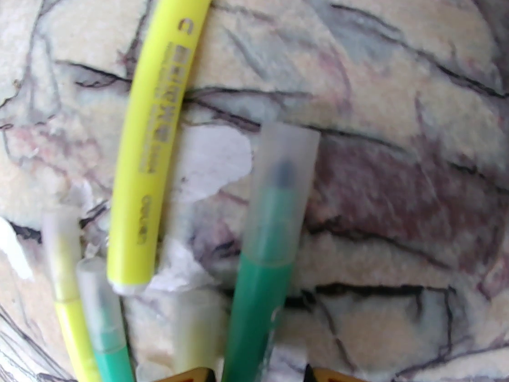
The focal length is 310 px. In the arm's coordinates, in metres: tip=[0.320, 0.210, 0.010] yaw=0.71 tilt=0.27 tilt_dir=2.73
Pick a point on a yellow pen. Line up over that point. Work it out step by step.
Yellow pen: at (159, 120)
Going straight down, the gripper lands at: (269, 358)
Gap right in the picture: about -0.028 m
Gap up in the picture: about 0.073 m
Picture right, in the arm's axes = (cos(yaw), sin(yaw)) = (cos(0.71), sin(0.71)) = (0.758, 0.652)
Picture up, in the arm's axes = (-sin(yaw), cos(yaw)) = (-0.652, 0.758)
Move = gap right * picture right + gap up * picture up = -0.028 * (0.758, 0.652) + 0.073 * (-0.652, 0.758) = (-0.069, 0.037) m
Goal = tip + move = (0.320, 0.210) + (-0.069, 0.037) = (0.251, 0.247) m
Distance to move = sqrt((-0.069)^2 + 0.037^2) = 0.078 m
Lined up to begin with (within 0.02 m)? 0.078 >= 0.02, so no
